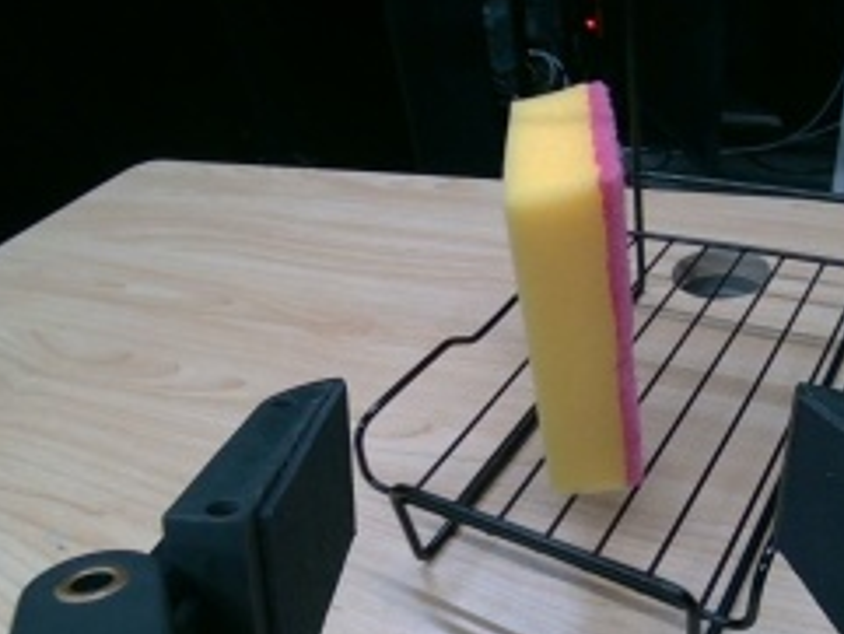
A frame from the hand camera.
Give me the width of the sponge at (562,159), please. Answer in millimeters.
Somewhere near 29 mm.

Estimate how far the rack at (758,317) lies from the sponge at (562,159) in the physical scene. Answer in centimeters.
roughly 20.2 cm

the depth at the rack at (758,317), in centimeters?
36.3 cm or so.

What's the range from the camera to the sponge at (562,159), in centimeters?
Maybe 19.3 cm.

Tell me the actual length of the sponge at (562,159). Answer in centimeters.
Roughly 12.5 cm.

